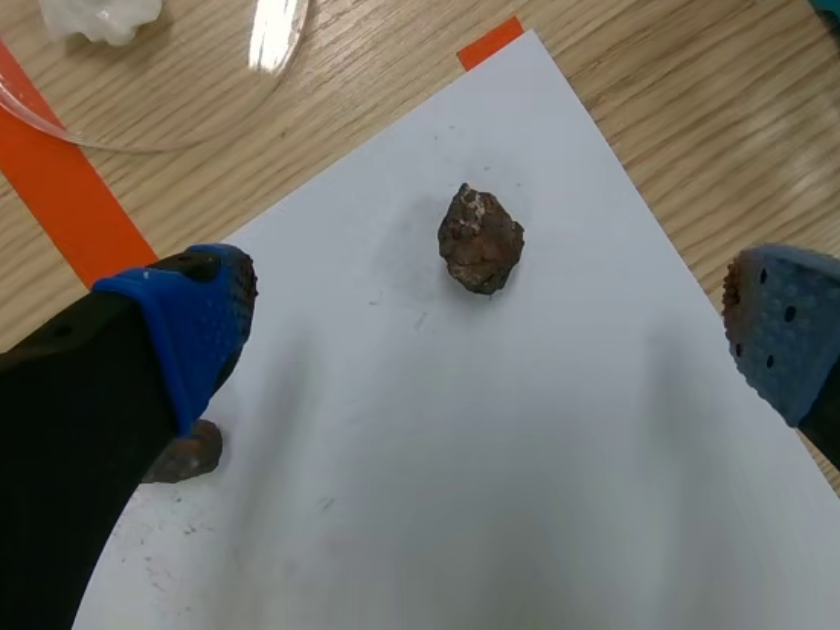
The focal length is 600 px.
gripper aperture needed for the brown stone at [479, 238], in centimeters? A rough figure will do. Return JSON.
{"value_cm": 2}
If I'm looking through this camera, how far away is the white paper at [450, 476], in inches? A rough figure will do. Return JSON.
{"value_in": 7}
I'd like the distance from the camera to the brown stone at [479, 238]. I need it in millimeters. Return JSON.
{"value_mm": 143}
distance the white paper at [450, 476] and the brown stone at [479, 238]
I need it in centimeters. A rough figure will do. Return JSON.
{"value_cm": 7}
